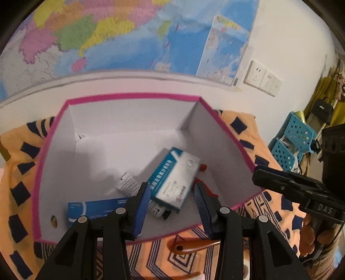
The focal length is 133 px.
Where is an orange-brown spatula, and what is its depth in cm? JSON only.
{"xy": [194, 246], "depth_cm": 16.4}
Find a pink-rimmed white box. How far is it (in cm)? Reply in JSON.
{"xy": [131, 96], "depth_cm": 23.3}
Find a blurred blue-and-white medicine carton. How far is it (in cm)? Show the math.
Location: (174, 183)
Edges: (155, 169), (191, 188)
Size in the image = √((191 − 155)² + (188 − 169)²) = 41 px
True size ≈ 6.6 cm
Distance = focal length × true size ÷ size in the image = 133 × 6.6 ÷ 41 = 21.4 cm
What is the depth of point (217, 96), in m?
0.359
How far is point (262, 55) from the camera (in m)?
0.268
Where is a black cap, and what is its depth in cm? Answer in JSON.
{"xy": [166, 214], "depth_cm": 19.4}
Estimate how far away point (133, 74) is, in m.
0.243
